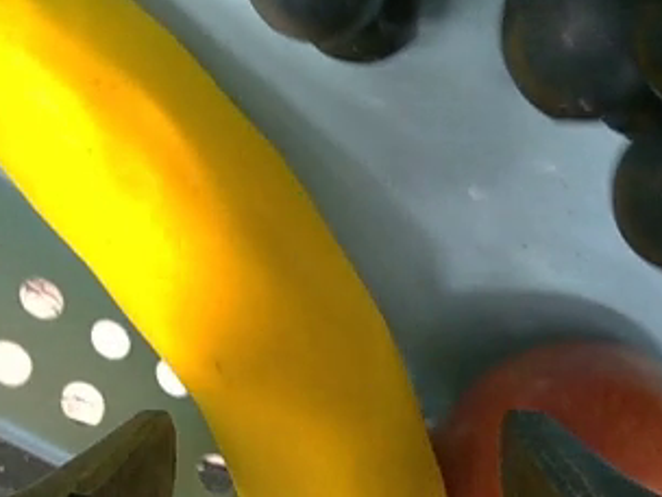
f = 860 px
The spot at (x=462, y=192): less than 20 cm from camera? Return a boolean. true
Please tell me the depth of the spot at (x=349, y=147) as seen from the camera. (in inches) Somewhere near 6.0 in.
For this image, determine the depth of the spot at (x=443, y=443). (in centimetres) The camera is 15.6 cm from the spot at (x=443, y=443).
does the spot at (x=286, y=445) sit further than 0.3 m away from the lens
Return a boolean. false
